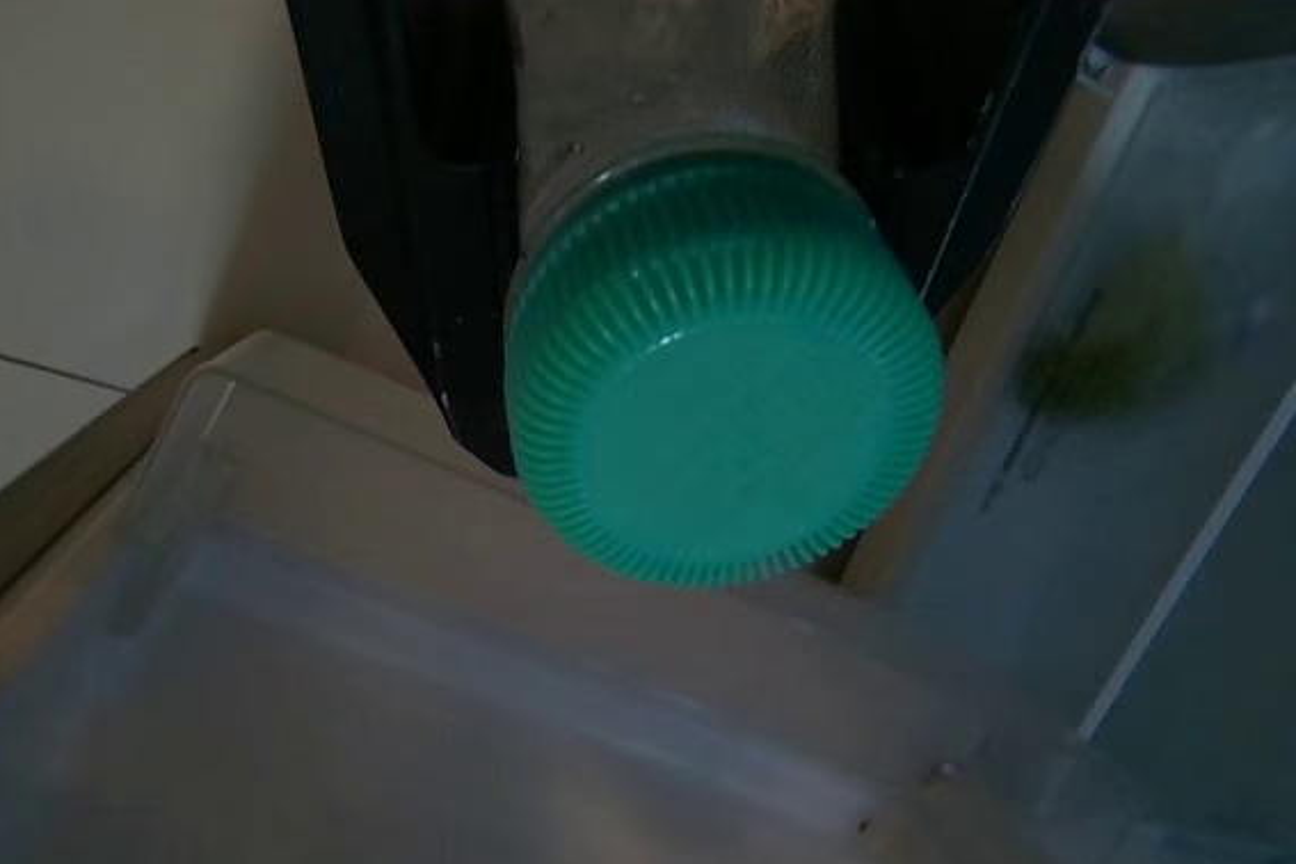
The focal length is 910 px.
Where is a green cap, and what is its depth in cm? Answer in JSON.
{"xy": [725, 378], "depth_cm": 6.4}
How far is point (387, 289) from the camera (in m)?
0.07
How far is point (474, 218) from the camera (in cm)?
7.1
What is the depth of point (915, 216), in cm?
7.4
